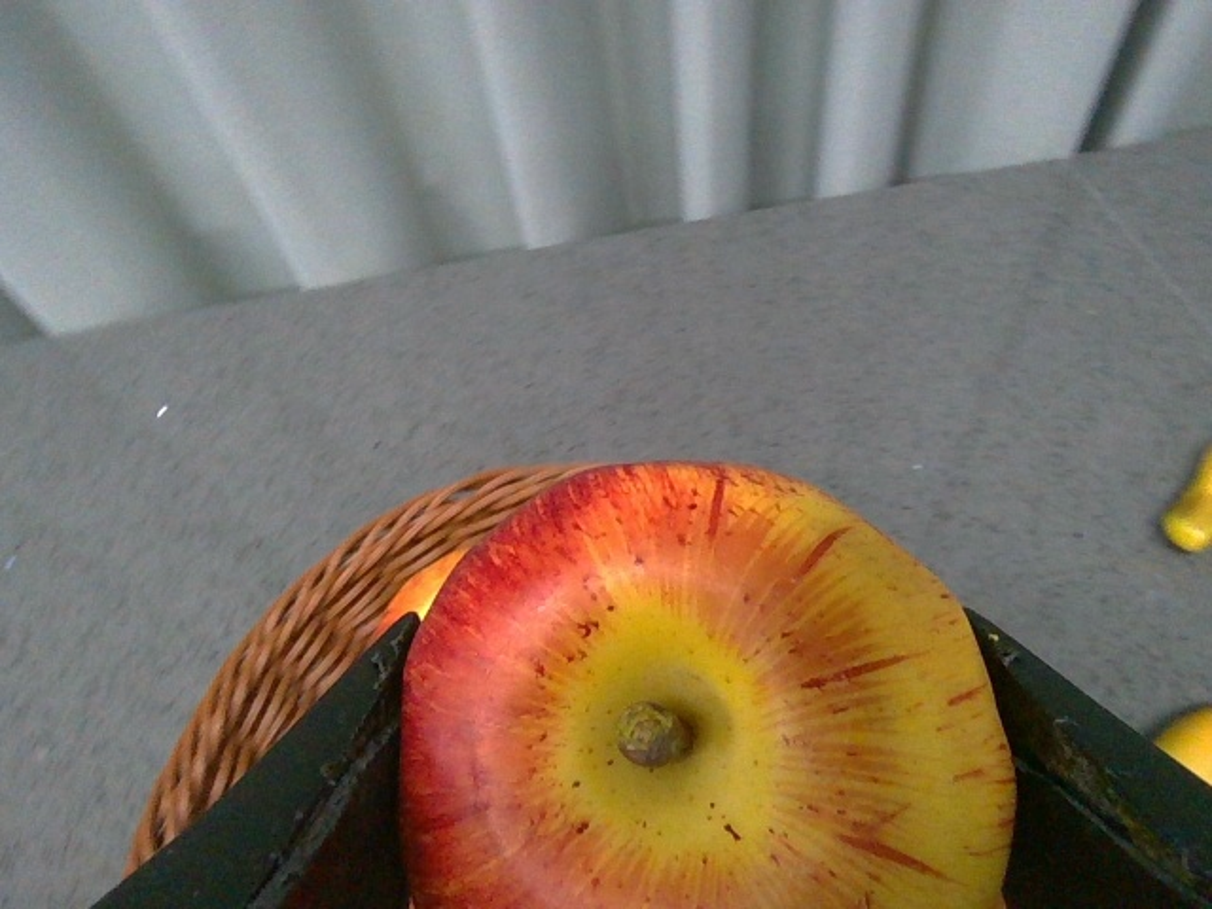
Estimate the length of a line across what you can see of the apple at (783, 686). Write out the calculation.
Real size ≈ 5.8 cm
Endpoints: (409, 686), (989, 686)
Apparent size = 989 - 409 = 580 px
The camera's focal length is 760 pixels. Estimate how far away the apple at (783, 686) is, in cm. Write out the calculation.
Distance from the camera = focal length × real size / apparent size = 760 × 5.8 / 580 = 7.6 cm
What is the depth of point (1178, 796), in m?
0.066
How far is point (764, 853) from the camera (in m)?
0.069
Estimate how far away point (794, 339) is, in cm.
39.3
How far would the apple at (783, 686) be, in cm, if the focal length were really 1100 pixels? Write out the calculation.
Distance from the camera = focal length × real size / apparent size = 1100 × 5.8 / 580 = 11.0 cm
